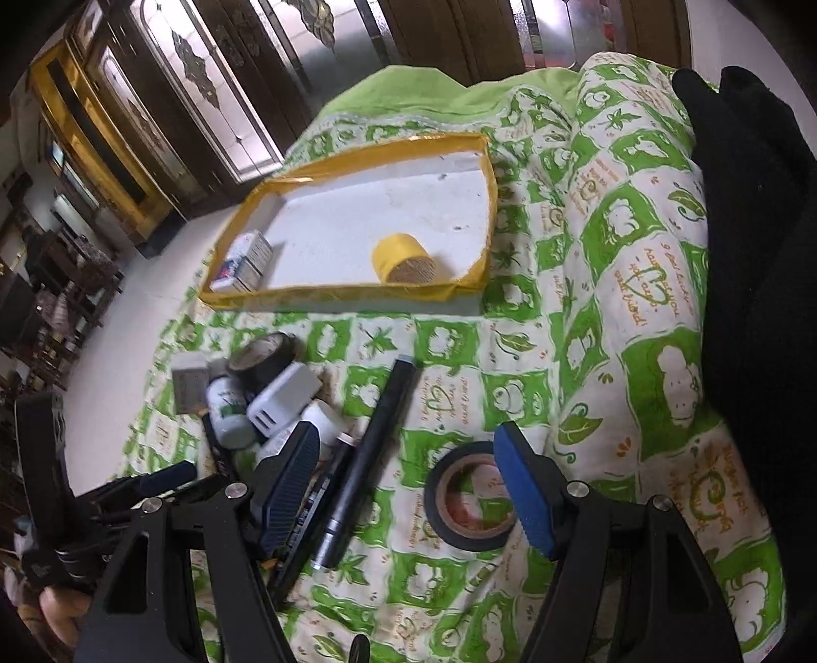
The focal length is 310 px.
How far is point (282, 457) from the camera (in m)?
0.087
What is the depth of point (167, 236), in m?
2.011
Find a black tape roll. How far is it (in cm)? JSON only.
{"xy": [259, 362], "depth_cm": 21.3}
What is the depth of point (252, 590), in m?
0.040
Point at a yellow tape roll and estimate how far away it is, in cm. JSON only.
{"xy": [398, 256], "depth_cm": 20.5}
